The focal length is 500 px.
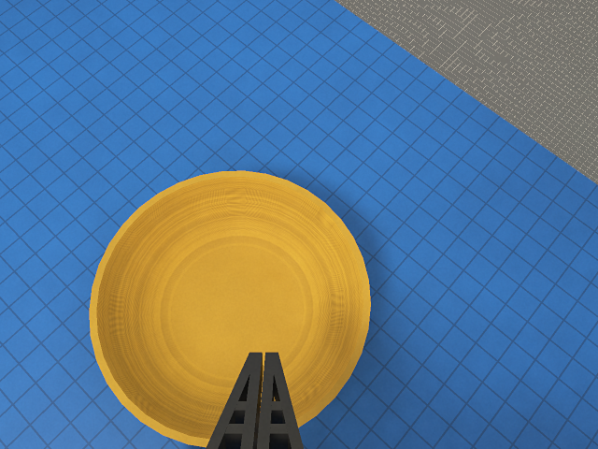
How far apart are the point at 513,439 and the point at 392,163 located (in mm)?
140

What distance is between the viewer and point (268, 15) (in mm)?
299

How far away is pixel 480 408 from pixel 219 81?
21.2cm

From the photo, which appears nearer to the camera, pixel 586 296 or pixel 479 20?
pixel 586 296

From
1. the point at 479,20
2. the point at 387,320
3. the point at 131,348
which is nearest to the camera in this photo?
the point at 131,348

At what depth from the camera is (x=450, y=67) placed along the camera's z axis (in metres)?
1.210

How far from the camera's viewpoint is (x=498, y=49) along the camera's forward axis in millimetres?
1232

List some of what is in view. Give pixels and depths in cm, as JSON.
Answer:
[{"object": "bowl", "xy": [227, 300], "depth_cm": 23.3}]

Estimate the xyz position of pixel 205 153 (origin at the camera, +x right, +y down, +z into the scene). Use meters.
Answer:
(-0.049, -0.037, 0.265)

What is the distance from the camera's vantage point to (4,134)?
0.880 feet

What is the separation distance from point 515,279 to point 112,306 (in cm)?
18.6

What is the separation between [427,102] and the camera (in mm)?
278

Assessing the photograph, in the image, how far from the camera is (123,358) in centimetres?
20.7

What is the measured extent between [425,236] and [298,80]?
0.112 metres

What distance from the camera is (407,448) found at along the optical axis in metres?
0.215

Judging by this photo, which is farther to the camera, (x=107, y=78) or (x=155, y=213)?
(x=107, y=78)

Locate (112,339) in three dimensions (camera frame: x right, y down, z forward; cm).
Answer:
(-7.7, 4.7, 20.8)

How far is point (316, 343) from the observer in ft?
0.726
